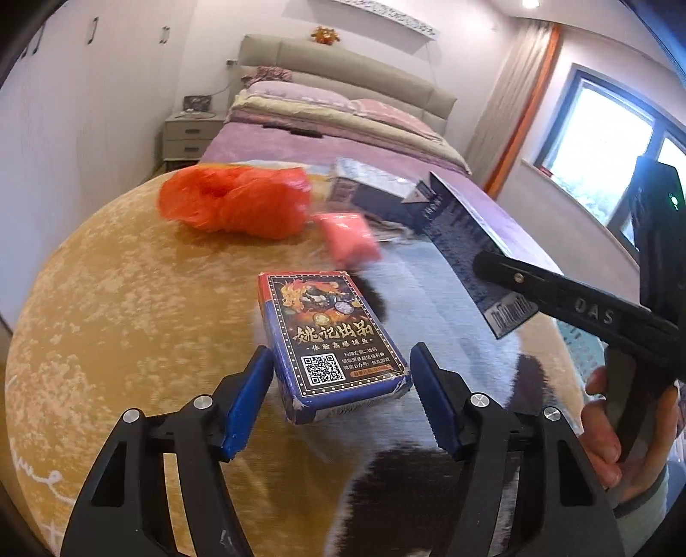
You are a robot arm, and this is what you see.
Tell me the distance from the viewpoint to the nightstand at x=188, y=136. Answer in a sentence.
Answer:
The camera sees the nightstand at x=188, y=136 at a depth of 146.4 centimeters.
Which has the larger distance to the camera, the pink packet at x=350, y=240 or the orange plastic bag at x=234, y=205? Answer in a sentence.
Answer:
Comparing how far the pink packet at x=350, y=240 and the orange plastic bag at x=234, y=205 are from the camera, the farther is the pink packet.
Which lies at a shorter distance from the camera: the spot at pixel x=484, y=178 or the spot at pixel x=228, y=369? Answer in a sentence.
Answer:
Measured from the camera, the closer of the spot at pixel x=484, y=178 and the spot at pixel x=228, y=369 is the spot at pixel x=228, y=369.
Which is the more faraway one, the spot at pixel x=448, y=115 or the blue card box at x=330, y=343? Answer in a sentence.
Answer:
In terms of distance to the camera, between the spot at pixel x=448, y=115 and the blue card box at x=330, y=343 the larger belongs to the spot at pixel x=448, y=115.
